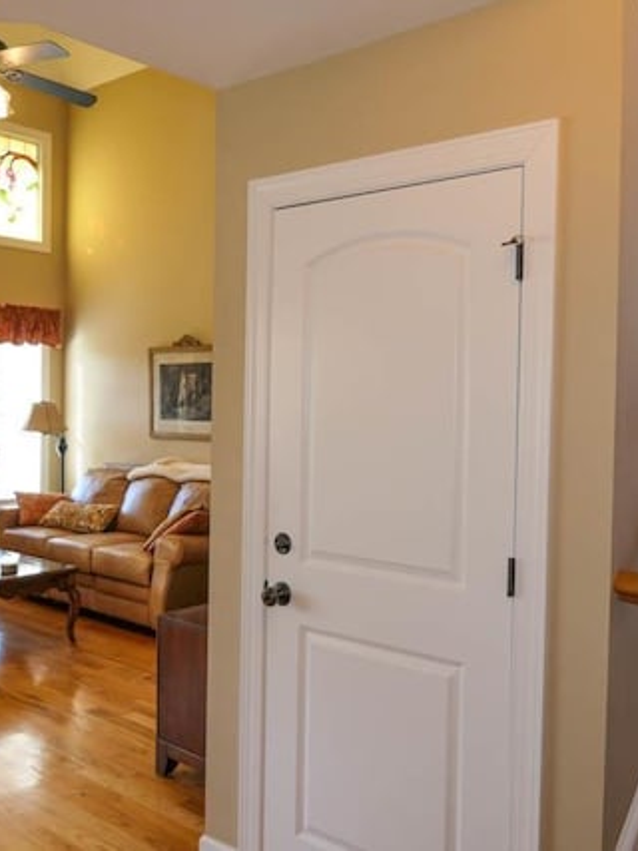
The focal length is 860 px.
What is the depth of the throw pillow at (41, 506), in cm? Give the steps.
Edge pixels: (14, 495), (66, 497)
Actual size ≈ 40.0 cm
Size in the image = √((66 − 14)² + (497 − 495)²) = 52 px
Distance from the camera = focal length × actual size ÷ size in the image = 860 × 40.0 ÷ 52 = 661.5 cm
